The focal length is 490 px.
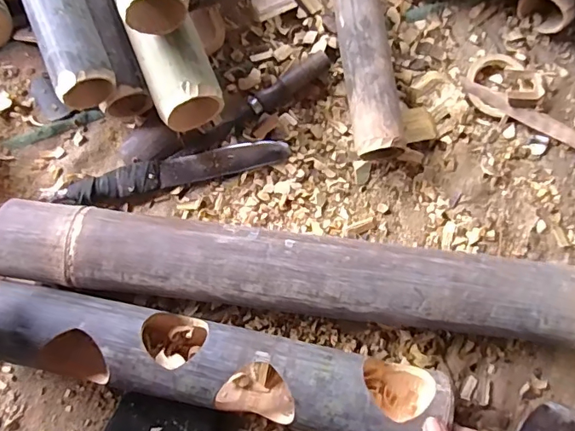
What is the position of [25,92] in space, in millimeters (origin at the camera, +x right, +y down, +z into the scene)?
(-320, -150, 580)

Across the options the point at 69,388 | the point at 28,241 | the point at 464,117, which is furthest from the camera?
the point at 464,117

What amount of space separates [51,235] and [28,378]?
0.18 metres

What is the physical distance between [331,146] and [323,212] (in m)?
0.08

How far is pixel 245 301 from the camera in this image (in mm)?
493

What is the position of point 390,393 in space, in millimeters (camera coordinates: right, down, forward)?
(109, 189, 532)

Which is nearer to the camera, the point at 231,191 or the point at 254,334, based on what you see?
the point at 254,334

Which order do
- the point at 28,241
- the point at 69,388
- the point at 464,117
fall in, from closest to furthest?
the point at 28,241, the point at 69,388, the point at 464,117

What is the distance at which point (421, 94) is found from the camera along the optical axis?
589 millimetres

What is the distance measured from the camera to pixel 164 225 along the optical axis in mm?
499

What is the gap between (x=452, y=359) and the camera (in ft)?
1.82

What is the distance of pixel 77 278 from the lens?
0.48 m

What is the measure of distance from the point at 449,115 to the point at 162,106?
33.8cm

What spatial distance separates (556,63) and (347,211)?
32.1 centimetres

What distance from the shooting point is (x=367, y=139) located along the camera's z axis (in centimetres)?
53.4

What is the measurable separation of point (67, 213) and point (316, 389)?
30.3 cm

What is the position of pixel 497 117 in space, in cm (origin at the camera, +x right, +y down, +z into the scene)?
(25.0, -11.8, 59.3)

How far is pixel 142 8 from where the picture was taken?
451mm

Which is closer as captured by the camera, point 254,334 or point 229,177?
point 254,334

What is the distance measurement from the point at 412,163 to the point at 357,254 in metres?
0.16

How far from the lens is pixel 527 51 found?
61.2 cm

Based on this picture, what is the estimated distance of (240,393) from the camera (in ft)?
1.70

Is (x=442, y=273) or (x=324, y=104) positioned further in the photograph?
(x=324, y=104)
